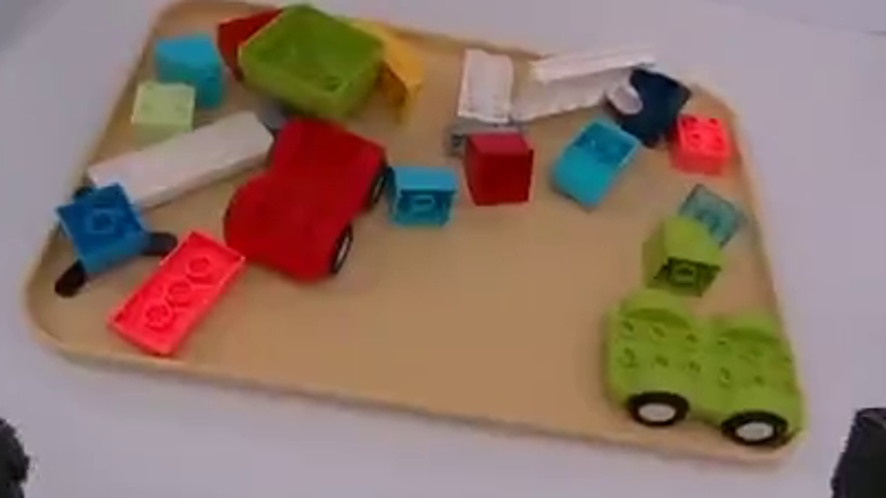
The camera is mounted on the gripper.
**Question:** After rotating the frame by 180°, which direction from the green toy car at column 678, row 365, right or left, would you look to find the blue block at column 104, row 224?
**Answer:** Right.

**Question:** If the green toy car were knocked straight sideways toward the closer of the photo's left and right edges, which edge would it head for, left or right?
**Answer:** Right.

**Question:** If the right side of the image is trimmed away right up to the gripper, is the blue block at column 104, row 224 removed?
**Answer:** No.

